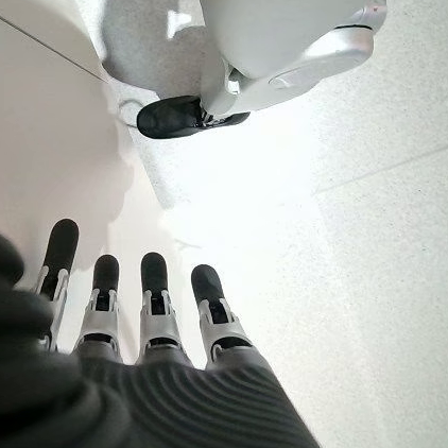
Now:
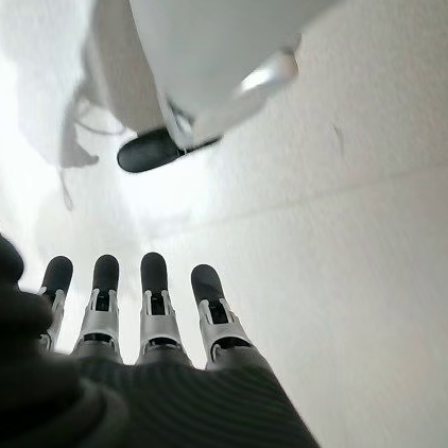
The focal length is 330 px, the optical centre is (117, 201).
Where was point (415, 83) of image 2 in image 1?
out of view
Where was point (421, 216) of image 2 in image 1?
out of view
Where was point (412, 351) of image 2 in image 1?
out of view
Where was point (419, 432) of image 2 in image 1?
out of view
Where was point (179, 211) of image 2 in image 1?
[354, 161]
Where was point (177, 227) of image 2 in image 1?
[353, 179]
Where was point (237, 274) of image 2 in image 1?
[431, 225]
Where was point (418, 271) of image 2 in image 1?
out of view
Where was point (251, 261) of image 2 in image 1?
out of view
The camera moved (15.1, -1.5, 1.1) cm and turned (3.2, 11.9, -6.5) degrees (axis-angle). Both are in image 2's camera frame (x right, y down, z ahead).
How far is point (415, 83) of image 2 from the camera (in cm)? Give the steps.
In image 1: out of view, so can't triangulate
Depth ≈ 59.6 cm
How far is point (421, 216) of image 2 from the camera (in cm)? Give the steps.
In image 1: out of view, so can't triangulate
Depth ≈ 64.0 cm
